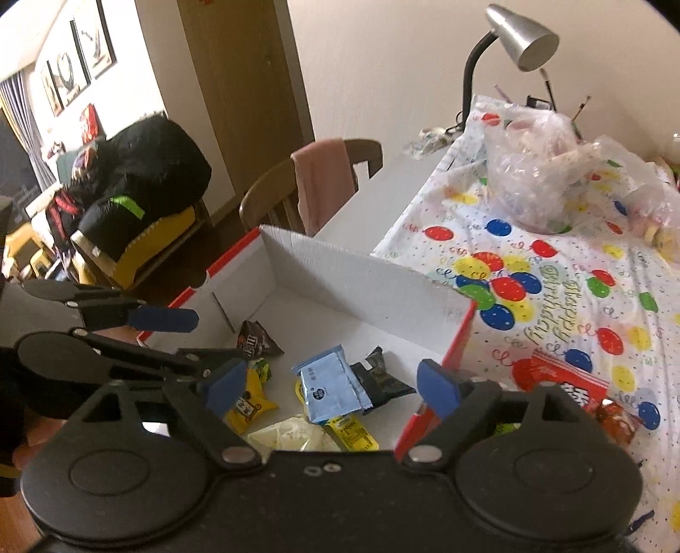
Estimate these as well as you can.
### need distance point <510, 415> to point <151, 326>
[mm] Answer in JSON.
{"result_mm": 202}

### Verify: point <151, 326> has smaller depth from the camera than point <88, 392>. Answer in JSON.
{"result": false}

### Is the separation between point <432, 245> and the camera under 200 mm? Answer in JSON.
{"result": false}

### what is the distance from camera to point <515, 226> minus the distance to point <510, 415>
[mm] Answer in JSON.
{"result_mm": 378}

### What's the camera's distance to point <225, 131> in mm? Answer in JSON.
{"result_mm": 1839}

